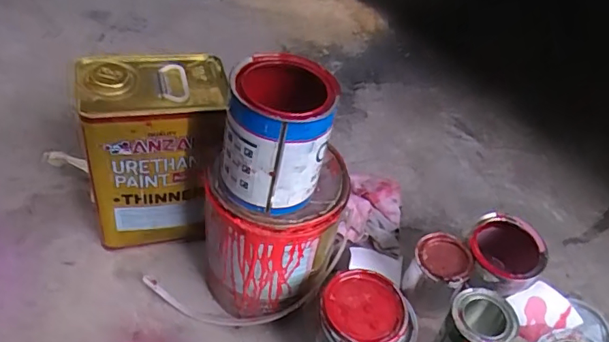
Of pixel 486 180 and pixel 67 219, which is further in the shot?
pixel 486 180

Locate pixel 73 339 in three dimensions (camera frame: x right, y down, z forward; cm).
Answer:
(-27.7, 20.2, 59.8)

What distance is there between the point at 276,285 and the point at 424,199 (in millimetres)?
342

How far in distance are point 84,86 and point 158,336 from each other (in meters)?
0.306

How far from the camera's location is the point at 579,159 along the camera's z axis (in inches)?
38.25

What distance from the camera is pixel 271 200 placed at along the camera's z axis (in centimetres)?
49.4

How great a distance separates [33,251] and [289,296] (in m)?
0.345

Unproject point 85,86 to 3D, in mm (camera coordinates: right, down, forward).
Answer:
(-227, -88, 517)

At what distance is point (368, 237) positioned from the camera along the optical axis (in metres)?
0.725

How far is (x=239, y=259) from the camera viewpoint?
54.7 centimetres

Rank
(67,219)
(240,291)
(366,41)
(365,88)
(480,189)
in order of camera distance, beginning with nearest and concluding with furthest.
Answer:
(240,291) < (67,219) < (480,189) < (365,88) < (366,41)

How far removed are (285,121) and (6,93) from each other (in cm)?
56.0

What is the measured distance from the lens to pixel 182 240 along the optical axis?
0.686 metres

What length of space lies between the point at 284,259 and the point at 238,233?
0.203ft

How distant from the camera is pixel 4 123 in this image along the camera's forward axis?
0.771 metres

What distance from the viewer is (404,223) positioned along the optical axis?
0.771 m

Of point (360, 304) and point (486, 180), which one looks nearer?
point (360, 304)

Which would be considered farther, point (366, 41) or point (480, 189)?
point (366, 41)

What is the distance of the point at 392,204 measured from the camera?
0.753 metres

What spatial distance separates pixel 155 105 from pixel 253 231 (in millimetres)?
171

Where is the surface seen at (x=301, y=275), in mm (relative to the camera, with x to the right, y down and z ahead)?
(-4, 120, 575)

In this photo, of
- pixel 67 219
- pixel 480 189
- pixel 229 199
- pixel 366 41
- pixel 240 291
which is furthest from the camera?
pixel 366 41

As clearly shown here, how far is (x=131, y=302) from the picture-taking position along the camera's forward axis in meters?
0.618
